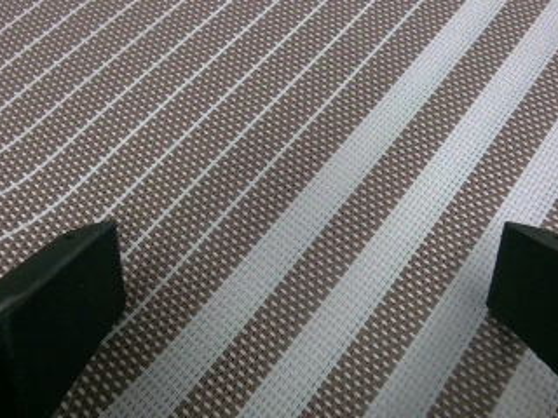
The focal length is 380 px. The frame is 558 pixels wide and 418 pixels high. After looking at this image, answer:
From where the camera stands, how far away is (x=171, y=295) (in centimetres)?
10.0

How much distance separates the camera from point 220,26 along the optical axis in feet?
0.43

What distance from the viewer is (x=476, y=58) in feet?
0.41

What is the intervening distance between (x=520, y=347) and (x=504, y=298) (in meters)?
0.01

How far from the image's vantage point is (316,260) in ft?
0.34

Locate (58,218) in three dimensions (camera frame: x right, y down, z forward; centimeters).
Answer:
(-6.0, 0.3, 10.1)

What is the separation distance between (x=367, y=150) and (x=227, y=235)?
49 mm

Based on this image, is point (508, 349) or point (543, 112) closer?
point (508, 349)

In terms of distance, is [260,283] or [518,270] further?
[260,283]

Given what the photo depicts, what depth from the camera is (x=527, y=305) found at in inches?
2.96

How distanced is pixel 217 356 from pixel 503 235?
72 millimetres

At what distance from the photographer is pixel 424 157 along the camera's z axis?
113mm

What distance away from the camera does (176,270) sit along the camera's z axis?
4.02 inches

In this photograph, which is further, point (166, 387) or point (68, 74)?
point (68, 74)

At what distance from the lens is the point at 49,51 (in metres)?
0.13

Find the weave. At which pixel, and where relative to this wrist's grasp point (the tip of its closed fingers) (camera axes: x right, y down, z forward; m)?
(269, 131), offset (-0.010, -0.031, 0.003)

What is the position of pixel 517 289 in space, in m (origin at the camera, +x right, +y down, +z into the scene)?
(0.049, 0.017, 0.078)
